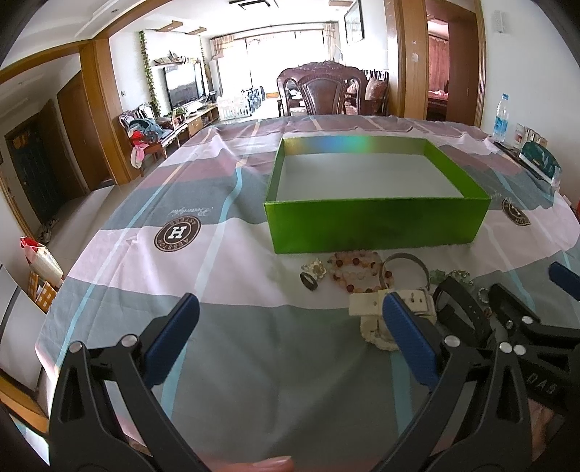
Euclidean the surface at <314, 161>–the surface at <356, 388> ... 35.4 centimetres
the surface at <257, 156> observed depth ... 50.2 centimetres
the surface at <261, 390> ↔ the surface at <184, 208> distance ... 32.2 centimetres
